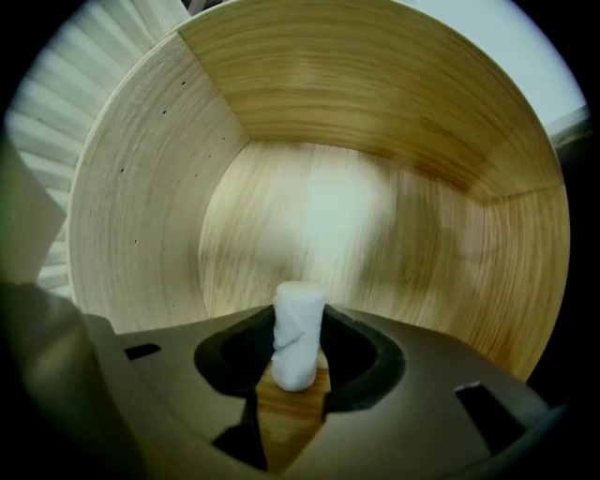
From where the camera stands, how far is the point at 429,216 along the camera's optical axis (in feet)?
0.307

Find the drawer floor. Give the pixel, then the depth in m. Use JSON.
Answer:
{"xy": [309, 206], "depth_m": 0.106}

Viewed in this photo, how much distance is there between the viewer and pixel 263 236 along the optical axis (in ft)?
0.359

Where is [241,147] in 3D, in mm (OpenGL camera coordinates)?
(-53, 82, -112)

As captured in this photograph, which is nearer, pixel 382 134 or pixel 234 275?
pixel 382 134

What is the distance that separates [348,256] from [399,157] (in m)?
0.092

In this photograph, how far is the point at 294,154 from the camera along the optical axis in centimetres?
10.8

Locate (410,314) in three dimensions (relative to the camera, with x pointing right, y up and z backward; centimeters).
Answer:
(9.4, -6.5, -9.3)

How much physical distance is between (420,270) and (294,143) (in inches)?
5.89

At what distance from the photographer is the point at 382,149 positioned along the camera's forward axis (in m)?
0.091

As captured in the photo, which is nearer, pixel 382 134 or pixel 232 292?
pixel 382 134

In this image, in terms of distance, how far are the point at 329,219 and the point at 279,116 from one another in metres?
0.083

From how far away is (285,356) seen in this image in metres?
0.089

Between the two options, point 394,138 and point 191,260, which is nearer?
point 394,138

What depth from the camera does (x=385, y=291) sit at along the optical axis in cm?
9.7

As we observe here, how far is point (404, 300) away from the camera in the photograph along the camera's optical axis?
9.5 centimetres

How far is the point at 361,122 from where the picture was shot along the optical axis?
0.072 m

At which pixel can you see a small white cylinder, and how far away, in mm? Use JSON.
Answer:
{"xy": [297, 328], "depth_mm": 89}
